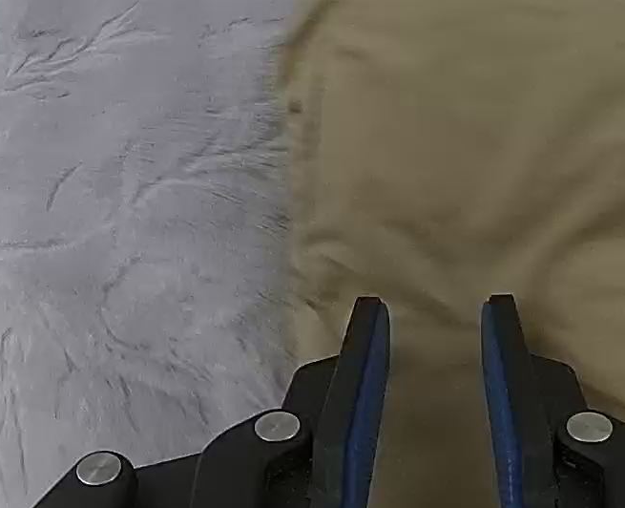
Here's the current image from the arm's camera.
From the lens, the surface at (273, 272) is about 15.3 cm away.
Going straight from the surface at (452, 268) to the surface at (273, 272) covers 5.4 cm.
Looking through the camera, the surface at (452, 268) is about 11.5 cm away.
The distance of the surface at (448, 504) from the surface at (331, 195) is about 6.9 cm.
